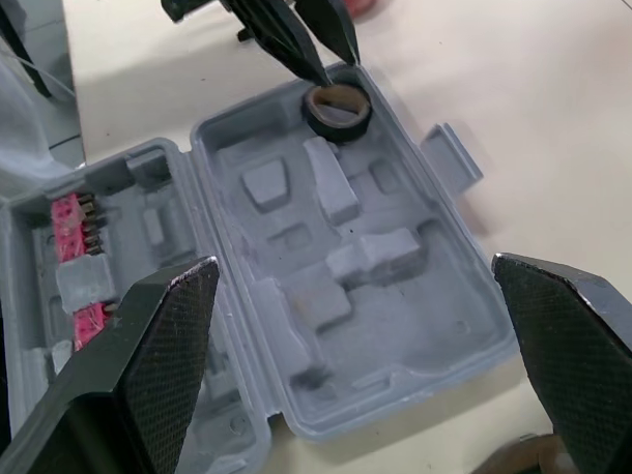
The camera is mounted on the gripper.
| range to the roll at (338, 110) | 25.9 centimetres. |
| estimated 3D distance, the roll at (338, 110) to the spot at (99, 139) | 17.3 centimetres. |
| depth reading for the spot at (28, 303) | 23.6 centimetres. |
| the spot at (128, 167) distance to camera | 25.2 centimetres. |
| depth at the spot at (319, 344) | 20.7 centimetres. |
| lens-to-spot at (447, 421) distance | 18.7 centimetres. |
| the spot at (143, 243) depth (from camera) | 24.5 centimetres. |
